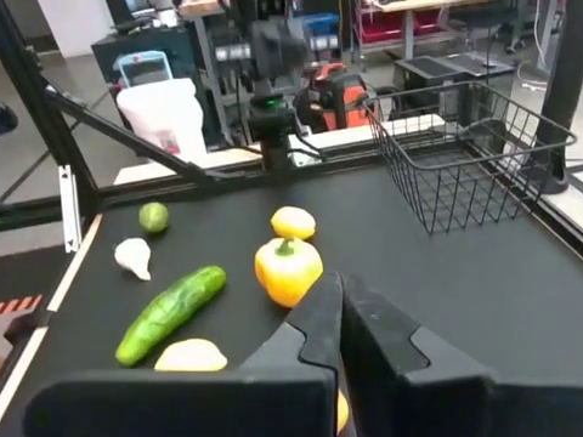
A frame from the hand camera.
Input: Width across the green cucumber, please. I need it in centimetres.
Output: 4.2 centimeters
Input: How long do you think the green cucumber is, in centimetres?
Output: 15.6 centimeters
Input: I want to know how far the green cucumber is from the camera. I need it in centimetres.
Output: 47.3 centimeters
